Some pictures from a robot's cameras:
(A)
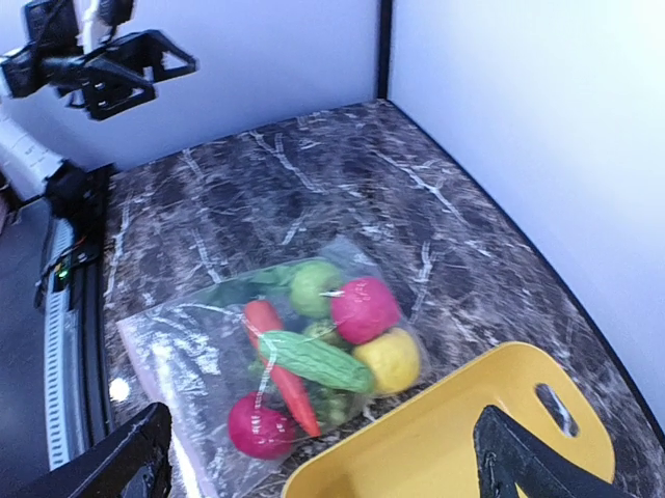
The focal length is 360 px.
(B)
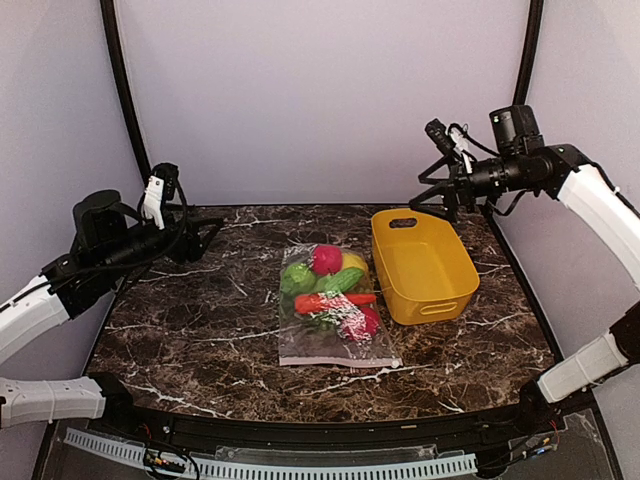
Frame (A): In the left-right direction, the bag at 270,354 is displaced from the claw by 5cm to the left.
